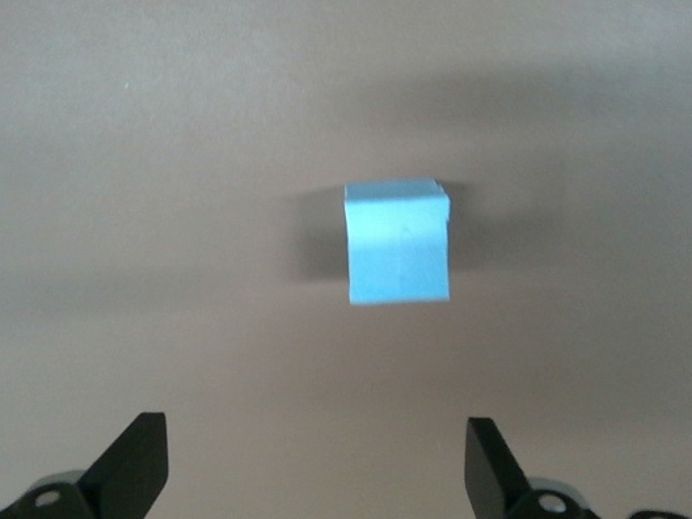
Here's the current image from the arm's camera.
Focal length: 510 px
> Find the depth of the surface at x=389, y=351.
14.8 in
> Find the depth of the surface at x=313, y=338.
14.6 in
> Find the depth of the surface at x=480, y=81.
12.4 in
> Find the depth of the surface at x=667, y=182.
13.2 in
> Find the depth of the surface at x=413, y=174.
13.2 in
> Find the depth of the surface at x=441, y=249.
11.5 in
